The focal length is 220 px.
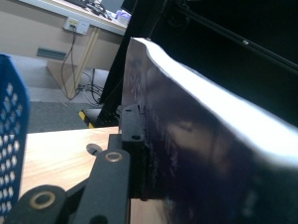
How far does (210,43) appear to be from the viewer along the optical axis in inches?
56.29

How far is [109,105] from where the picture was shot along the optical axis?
5.758 feet

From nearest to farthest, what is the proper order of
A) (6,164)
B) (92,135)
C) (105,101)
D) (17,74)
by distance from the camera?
(17,74) → (6,164) → (92,135) → (105,101)

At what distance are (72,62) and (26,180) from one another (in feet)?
4.639

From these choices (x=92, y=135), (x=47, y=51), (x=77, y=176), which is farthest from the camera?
(x=47, y=51)

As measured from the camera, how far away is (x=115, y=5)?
2.530m

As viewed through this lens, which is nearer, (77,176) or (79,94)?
(77,176)

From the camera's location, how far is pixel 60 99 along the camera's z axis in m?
1.787

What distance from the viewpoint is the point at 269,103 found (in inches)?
46.81

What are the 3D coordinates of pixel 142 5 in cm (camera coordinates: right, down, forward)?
(-4.9, -72.4, 145.7)

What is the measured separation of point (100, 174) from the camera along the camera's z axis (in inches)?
2.56

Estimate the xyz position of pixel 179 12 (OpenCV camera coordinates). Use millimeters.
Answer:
(209, -688, 1506)

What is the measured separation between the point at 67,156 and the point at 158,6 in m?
1.287

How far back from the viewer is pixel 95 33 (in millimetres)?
1631

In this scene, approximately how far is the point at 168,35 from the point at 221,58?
449 mm

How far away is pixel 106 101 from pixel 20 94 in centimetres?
157.0

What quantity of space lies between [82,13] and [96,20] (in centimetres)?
11.6

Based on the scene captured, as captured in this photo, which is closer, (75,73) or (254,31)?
(254,31)

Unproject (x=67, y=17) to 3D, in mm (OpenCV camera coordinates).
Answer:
(-559, -645, 1405)

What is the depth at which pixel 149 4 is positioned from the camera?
1.470 meters

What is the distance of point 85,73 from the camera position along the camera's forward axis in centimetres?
207.8

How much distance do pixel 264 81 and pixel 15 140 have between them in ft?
4.127

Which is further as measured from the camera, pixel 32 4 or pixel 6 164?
pixel 32 4
